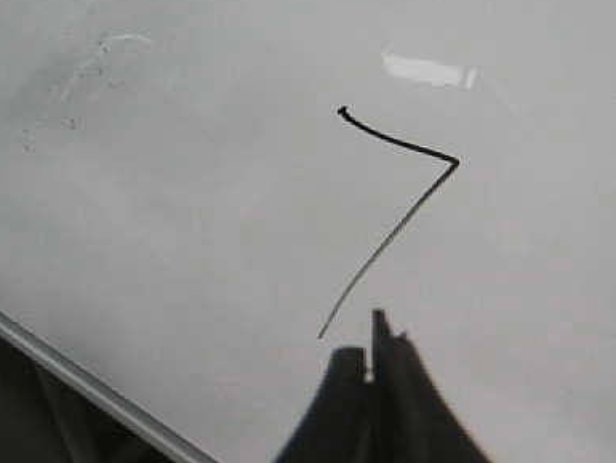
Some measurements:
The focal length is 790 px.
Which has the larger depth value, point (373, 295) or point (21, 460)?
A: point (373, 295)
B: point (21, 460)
B: point (21, 460)
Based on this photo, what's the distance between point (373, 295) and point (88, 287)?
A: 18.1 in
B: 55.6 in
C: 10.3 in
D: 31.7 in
C: 10.3 in
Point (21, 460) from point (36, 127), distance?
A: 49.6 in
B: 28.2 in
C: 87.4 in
B: 28.2 in
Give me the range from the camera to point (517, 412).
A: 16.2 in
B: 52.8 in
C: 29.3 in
A: 16.2 in
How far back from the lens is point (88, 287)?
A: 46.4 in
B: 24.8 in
B: 24.8 in
